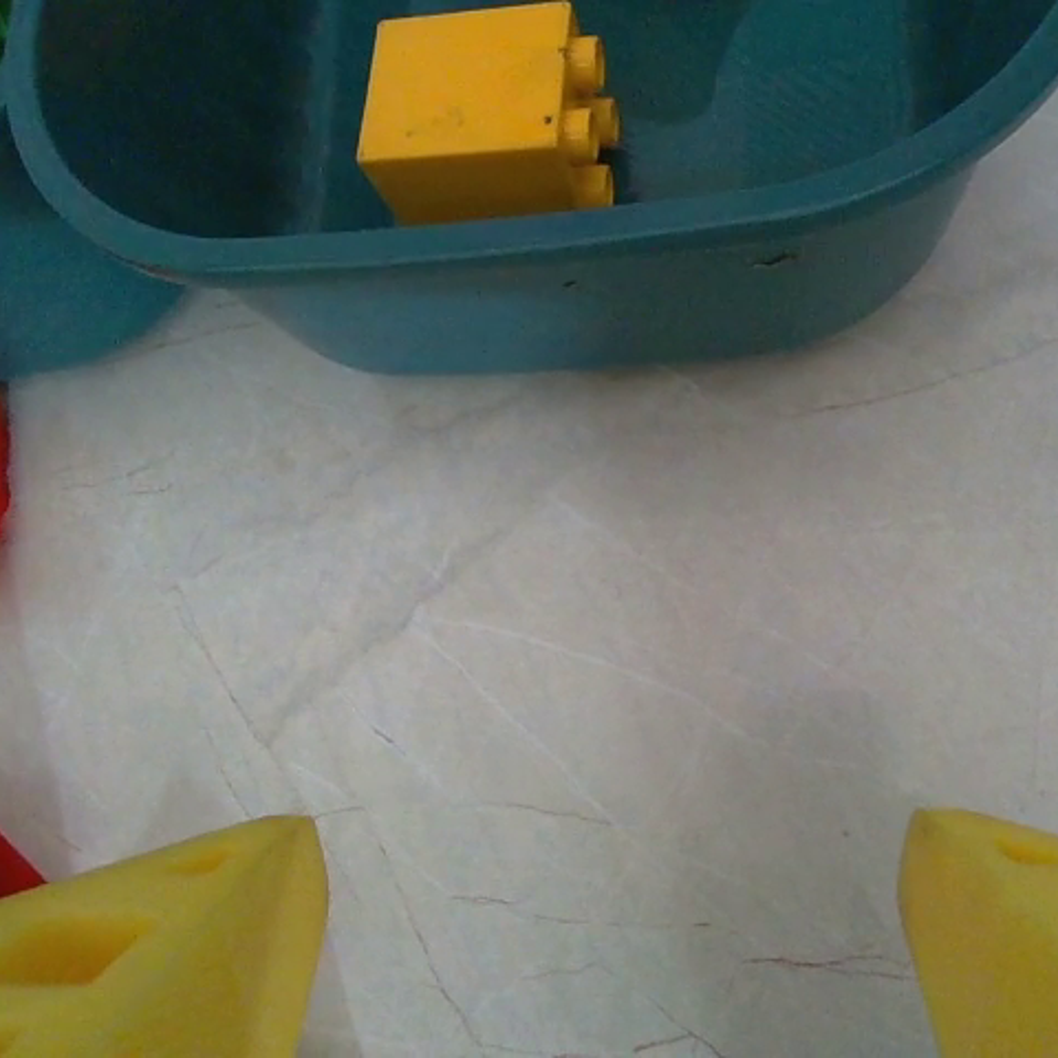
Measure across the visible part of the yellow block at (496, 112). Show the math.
Physical size ≈ 5.0 cm
Opposite edges: (360, 128), (612, 100)
Size in pixels = sqrt((612 - 360)^2 + (128 - 100)^2) = 254 px
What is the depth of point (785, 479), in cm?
16.3
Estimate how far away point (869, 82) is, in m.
0.18
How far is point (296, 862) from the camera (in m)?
0.09
